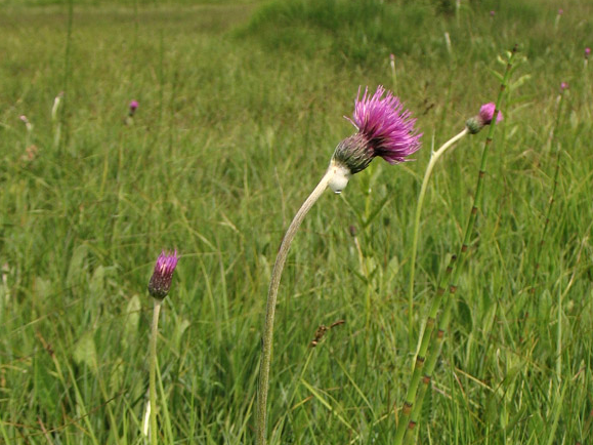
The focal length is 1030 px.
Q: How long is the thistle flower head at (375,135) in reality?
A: 0.045 meters
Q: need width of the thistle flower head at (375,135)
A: 0.029 meters
